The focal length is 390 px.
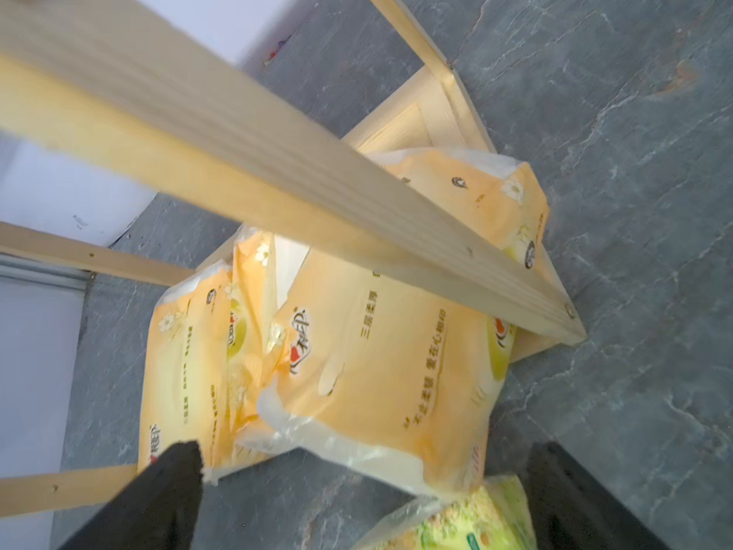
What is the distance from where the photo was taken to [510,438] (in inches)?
7.79

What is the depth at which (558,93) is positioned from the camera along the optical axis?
21.6cm

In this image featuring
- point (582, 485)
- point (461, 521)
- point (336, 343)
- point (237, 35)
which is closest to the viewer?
point (582, 485)

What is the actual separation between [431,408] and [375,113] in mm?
227

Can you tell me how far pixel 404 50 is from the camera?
0.983ft

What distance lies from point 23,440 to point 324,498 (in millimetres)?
569

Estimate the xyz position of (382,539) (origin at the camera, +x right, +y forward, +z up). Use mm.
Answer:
(7, 190, -112)

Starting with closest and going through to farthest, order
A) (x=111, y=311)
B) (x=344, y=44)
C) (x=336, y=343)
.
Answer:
(x=336, y=343)
(x=344, y=44)
(x=111, y=311)

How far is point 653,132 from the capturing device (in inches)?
7.28

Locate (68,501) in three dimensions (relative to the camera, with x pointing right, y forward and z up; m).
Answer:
(-0.186, 0.251, -0.131)

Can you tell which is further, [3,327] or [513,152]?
[3,327]

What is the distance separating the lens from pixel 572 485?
81 millimetres

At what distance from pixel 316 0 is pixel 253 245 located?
300mm

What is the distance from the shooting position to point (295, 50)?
40.5 cm

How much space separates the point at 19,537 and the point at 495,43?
765 millimetres

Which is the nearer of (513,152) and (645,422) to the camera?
(645,422)

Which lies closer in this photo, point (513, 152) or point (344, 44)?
point (513, 152)

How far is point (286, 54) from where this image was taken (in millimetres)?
413

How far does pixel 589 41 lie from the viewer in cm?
21.2

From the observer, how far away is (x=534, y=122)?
0.729ft

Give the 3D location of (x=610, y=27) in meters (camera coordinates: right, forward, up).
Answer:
(0.130, 0.206, 0.124)

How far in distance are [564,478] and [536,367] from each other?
4.75 inches

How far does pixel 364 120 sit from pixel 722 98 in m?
0.210
